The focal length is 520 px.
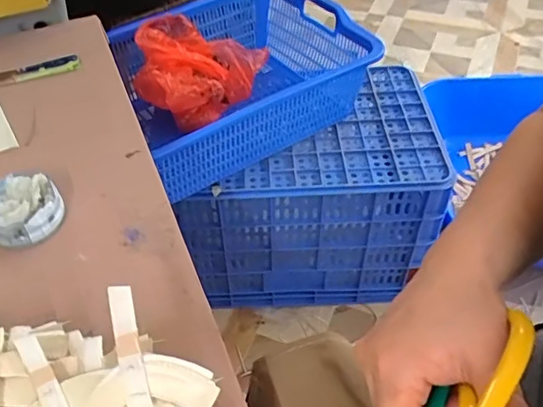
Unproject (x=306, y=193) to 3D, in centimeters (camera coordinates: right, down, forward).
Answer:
(6.2, -1.9, 96.7)

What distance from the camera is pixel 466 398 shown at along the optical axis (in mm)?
266

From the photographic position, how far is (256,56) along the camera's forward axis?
103.1cm

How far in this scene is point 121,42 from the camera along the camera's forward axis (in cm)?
103.1

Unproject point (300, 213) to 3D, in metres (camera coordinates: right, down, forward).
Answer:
(0.054, 0.018, 1.001)

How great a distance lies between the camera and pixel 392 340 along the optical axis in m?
0.28

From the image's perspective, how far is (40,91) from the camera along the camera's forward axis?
2.008 ft

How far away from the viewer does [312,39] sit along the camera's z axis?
114.5cm

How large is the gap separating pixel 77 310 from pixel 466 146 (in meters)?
1.31

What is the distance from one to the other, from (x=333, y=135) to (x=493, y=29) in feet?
4.15

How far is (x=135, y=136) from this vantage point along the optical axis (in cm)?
55.3

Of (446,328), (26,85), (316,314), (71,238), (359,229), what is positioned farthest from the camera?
(316,314)

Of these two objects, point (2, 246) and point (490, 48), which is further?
point (490, 48)

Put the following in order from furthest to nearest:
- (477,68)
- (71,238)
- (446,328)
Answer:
(477,68) → (71,238) → (446,328)

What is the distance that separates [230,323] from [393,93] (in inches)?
24.50

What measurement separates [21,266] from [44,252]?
0.02m

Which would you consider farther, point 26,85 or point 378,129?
point 378,129

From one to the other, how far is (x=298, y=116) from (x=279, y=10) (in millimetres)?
326

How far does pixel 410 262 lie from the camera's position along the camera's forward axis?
3.689 ft

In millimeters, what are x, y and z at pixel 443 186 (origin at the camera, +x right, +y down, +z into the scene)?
(309, -30, 971)

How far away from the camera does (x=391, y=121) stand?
108.9 cm

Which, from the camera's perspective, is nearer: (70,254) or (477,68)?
(70,254)

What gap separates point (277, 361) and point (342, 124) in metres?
0.68
